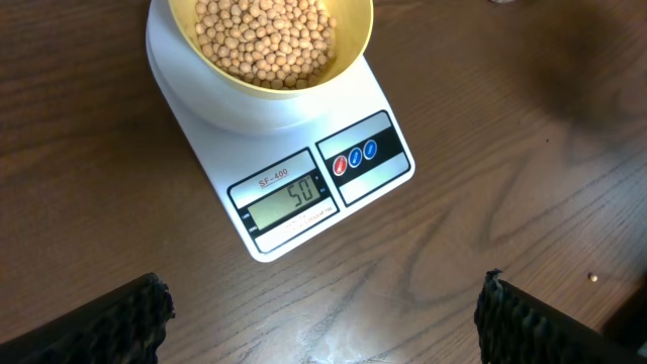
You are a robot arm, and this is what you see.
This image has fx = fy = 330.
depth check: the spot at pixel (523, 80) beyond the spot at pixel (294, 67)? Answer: yes
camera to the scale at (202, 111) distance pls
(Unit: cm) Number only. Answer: 21.7
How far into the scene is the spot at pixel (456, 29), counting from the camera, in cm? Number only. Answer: 32.3
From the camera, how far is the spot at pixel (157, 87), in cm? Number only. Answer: 24.3
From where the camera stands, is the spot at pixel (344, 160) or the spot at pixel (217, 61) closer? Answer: spot at pixel (217, 61)
